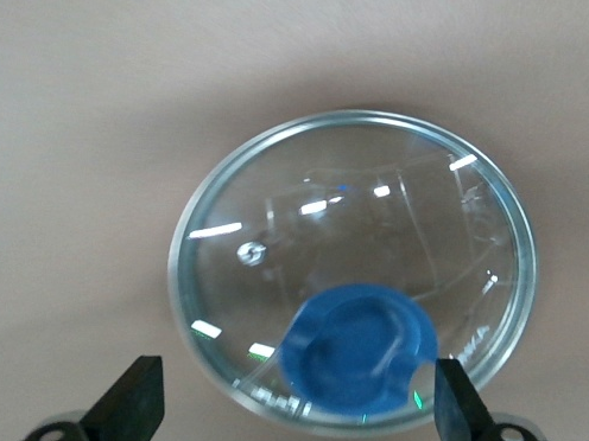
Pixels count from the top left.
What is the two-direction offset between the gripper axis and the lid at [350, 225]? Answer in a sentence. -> Move the gripper 20 millimetres to the right and 42 millimetres up.
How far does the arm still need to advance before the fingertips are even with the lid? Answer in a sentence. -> That'd be 57 millimetres.
